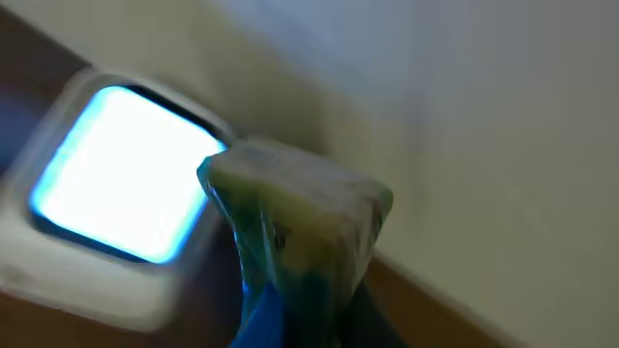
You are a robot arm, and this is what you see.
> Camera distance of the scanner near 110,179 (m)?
0.148 meters
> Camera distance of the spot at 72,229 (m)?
0.136 meters
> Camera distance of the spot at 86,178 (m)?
0.143 meters
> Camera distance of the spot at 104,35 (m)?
0.223 meters
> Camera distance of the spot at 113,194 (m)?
0.148 meters
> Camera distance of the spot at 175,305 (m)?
0.212 meters
